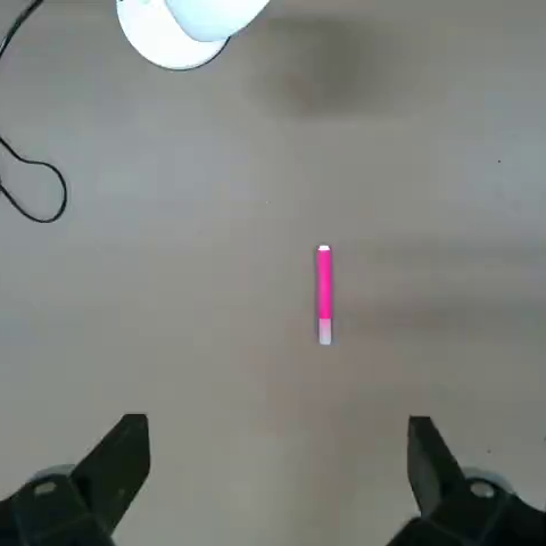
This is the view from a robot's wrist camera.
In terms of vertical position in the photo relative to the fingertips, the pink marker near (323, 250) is further up.
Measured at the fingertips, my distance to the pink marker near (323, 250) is 43.1 centimeters.
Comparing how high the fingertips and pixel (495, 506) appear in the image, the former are higher.
